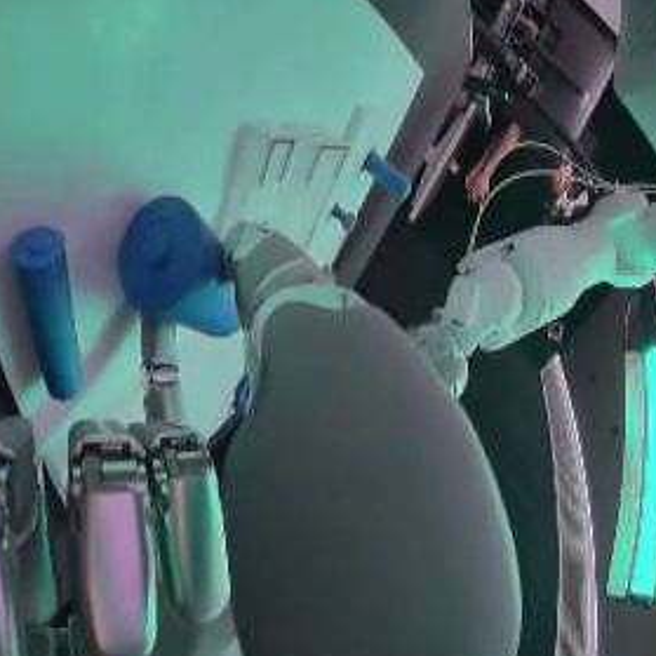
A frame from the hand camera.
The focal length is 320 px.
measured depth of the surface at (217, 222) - 5.5 in
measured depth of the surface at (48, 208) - 2.4 in
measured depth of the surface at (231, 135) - 4.6 in
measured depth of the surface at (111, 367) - 4.7 in
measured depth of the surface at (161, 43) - 2.7 in
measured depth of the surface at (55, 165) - 2.3 in
